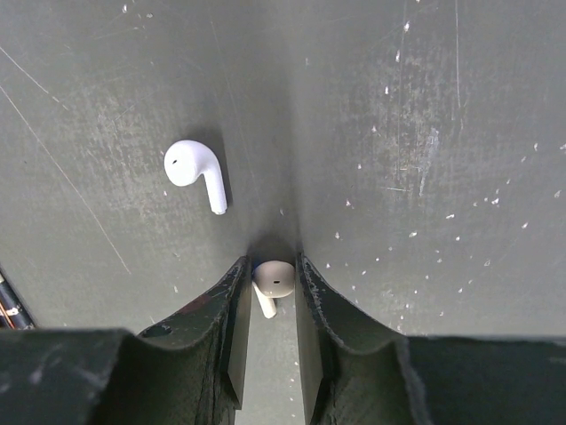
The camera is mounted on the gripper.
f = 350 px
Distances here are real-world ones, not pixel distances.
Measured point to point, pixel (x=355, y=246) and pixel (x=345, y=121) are 5.3 centimetres apart.
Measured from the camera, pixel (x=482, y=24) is 10.9 centimetres away.
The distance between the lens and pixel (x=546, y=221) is 13.9 centimetres.
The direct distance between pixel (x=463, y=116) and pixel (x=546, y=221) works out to 5.9 centimetres.
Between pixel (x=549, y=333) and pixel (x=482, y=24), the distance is 14.5 centimetres.
